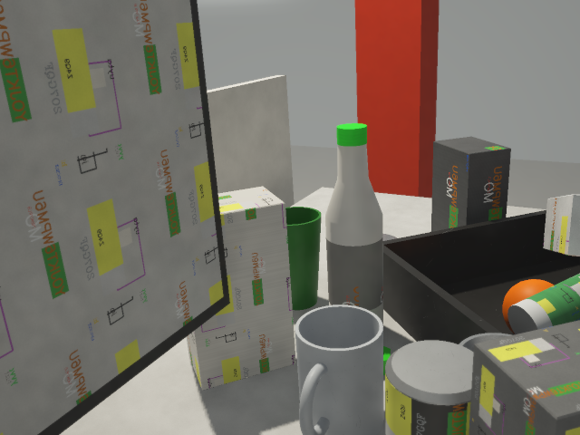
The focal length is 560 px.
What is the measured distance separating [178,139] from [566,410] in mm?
308

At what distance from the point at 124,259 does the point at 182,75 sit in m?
0.142

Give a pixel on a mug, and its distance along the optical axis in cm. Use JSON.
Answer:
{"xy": [340, 371], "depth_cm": 43.4}

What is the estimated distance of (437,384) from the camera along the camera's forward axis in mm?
334

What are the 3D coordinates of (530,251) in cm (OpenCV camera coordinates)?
(32.2, 4.5, 74.0)

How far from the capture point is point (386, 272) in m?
0.643

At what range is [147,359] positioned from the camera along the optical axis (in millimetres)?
419

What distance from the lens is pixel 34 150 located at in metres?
0.317

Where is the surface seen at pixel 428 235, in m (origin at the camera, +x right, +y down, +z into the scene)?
(0.170, 0.022, 0.682)

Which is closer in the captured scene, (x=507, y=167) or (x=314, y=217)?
(x=314, y=217)

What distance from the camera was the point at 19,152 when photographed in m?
0.309

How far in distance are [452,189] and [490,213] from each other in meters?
0.059

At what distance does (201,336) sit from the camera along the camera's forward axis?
524 mm

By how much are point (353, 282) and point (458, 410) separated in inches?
10.08

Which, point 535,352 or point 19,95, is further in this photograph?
point 19,95

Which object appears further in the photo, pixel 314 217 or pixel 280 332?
pixel 314 217

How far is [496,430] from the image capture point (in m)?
0.287

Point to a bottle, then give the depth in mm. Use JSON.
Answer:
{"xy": [577, 297], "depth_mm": 503}

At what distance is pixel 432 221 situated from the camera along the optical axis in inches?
32.28
